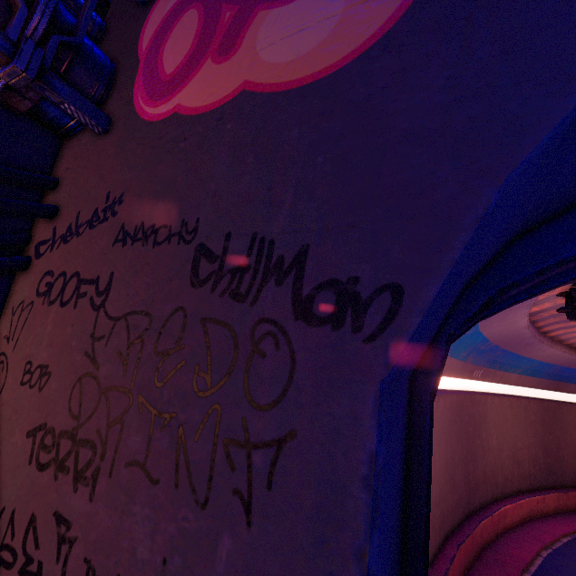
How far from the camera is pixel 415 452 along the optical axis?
3.59 metres

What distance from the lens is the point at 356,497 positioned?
1.51 m

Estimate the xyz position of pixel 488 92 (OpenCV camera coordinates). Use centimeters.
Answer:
(121, -118, 175)

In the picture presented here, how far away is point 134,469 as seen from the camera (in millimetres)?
2154

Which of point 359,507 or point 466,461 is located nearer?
point 359,507

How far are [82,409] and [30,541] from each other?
1.10 metres

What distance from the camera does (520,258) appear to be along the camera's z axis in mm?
3634

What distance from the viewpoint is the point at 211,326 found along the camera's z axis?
7.18 feet

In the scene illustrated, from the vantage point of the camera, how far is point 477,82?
70.7 inches

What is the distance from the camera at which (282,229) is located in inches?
84.2

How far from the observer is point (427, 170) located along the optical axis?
1787mm

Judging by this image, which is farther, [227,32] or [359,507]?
[227,32]

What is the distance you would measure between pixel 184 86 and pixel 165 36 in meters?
1.14

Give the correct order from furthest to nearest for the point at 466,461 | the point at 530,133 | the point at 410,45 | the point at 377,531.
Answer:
the point at 466,461 > the point at 410,45 > the point at 530,133 > the point at 377,531

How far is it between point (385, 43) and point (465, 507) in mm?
20623

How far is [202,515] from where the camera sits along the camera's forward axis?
1838 mm

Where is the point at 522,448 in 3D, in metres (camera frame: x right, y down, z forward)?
(16.84, 11.52, 20.80)

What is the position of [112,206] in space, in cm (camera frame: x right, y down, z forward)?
(-193, -89, 318)

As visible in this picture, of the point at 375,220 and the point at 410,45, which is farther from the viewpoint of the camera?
the point at 410,45

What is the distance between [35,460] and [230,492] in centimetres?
214

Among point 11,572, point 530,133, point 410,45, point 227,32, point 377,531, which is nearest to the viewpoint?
point 377,531

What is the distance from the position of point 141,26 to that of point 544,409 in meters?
32.0

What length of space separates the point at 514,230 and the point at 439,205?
2.19m
